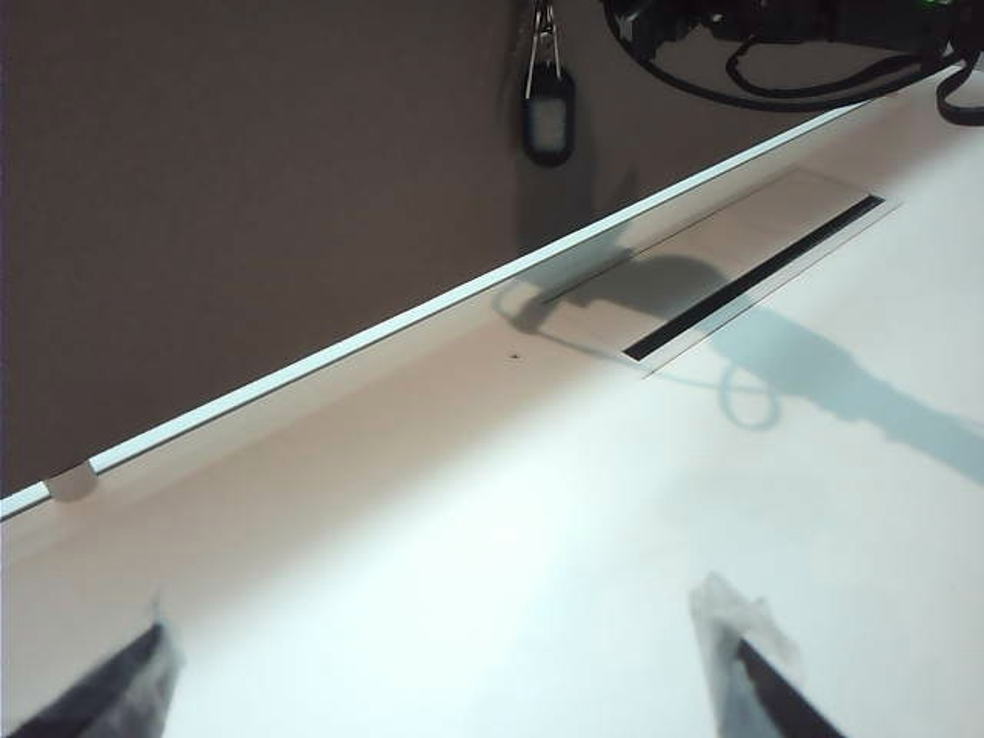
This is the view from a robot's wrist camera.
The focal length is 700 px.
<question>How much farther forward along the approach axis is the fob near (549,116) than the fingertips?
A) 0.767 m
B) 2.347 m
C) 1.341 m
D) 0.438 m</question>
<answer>D)</answer>
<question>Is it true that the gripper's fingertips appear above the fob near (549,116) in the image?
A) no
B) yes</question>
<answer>A)</answer>
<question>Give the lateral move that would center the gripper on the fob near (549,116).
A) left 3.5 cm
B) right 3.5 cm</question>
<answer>B)</answer>
